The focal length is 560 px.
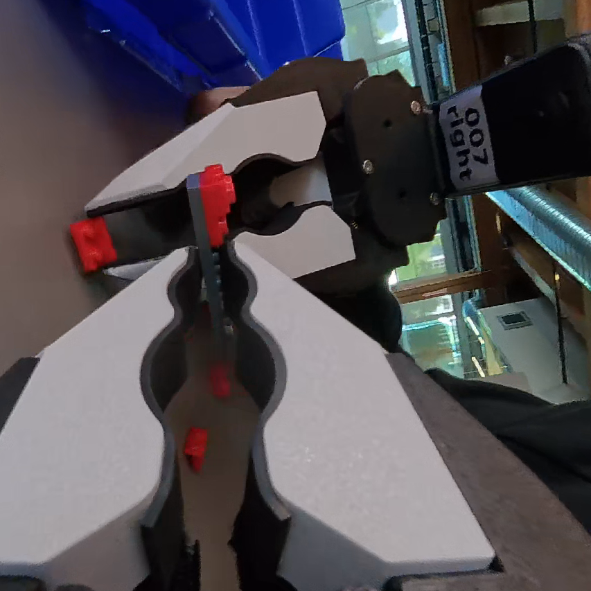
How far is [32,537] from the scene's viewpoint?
62mm

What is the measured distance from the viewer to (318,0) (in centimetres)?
34.8

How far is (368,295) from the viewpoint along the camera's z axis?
1.148ft

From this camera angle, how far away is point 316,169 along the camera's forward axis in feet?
0.801

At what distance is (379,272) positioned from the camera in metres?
0.244

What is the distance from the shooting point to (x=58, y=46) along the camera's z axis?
0.192 m
